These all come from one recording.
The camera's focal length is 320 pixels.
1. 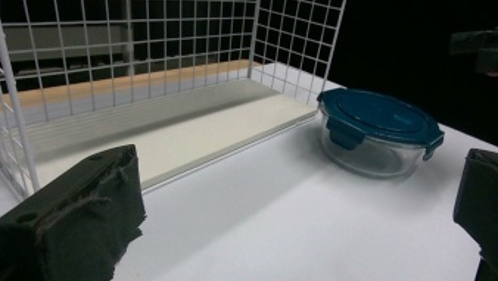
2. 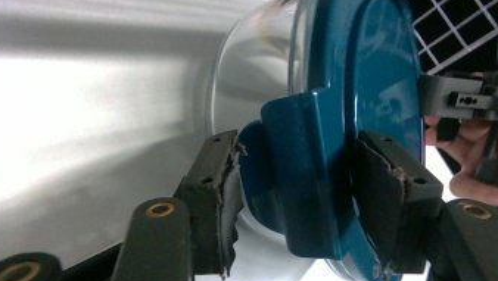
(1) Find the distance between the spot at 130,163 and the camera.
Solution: 129 millimetres
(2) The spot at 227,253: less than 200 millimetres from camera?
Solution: Yep
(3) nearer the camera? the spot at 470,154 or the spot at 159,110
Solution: The spot at 159,110
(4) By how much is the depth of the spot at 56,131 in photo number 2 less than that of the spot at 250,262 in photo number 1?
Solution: 134 millimetres
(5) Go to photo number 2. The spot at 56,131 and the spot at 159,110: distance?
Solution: 45 millimetres
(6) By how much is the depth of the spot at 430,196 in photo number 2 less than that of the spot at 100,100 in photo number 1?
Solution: 373 millimetres
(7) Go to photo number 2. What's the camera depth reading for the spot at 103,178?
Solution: 119 millimetres
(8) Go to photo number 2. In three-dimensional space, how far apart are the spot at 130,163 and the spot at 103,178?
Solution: 12 millimetres
